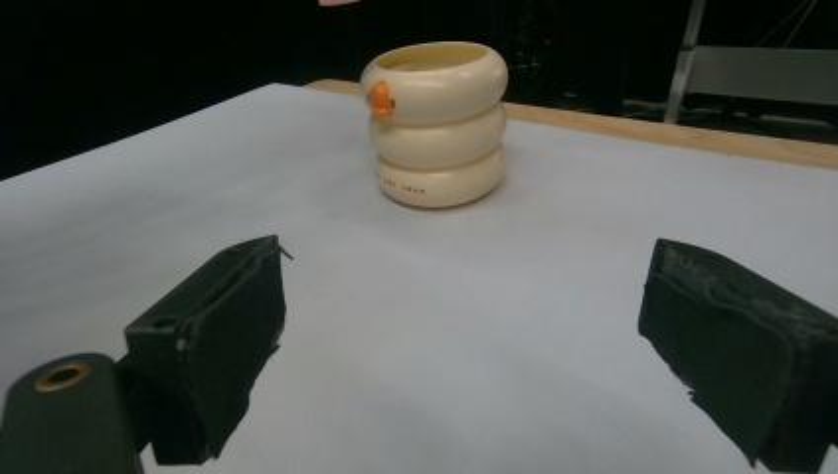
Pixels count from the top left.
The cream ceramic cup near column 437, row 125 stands 10 centimetres high.
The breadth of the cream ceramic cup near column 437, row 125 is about 9 centimetres.
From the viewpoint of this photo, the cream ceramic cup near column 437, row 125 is 28 centimetres away.
